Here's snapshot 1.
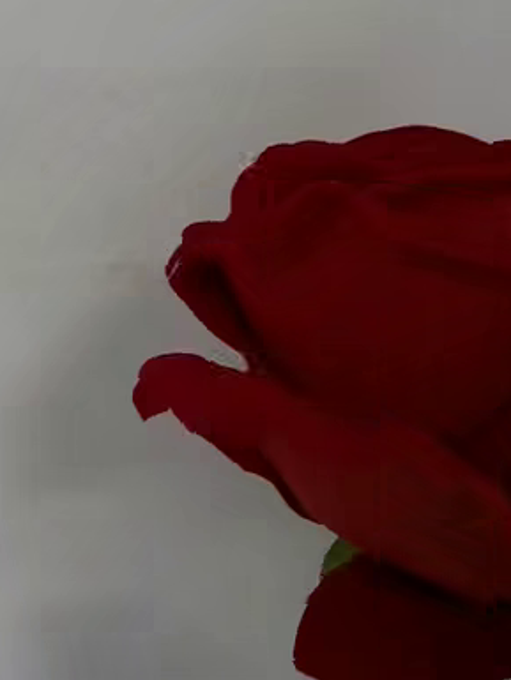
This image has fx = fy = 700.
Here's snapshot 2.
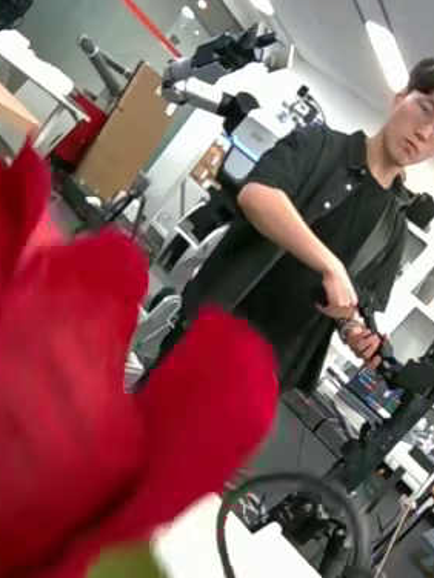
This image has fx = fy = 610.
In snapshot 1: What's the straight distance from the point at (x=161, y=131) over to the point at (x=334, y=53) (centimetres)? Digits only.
3.8
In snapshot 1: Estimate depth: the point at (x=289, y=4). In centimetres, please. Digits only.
13.3
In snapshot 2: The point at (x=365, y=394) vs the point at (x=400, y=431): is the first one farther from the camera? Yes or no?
Yes
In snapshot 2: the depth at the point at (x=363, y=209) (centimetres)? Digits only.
150.2
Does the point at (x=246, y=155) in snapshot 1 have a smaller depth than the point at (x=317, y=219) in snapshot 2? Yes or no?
Yes
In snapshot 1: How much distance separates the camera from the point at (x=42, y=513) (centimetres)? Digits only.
14.3
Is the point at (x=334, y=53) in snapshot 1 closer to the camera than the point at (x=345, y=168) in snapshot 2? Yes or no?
Yes
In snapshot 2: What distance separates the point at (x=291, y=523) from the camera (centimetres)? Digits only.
111.0
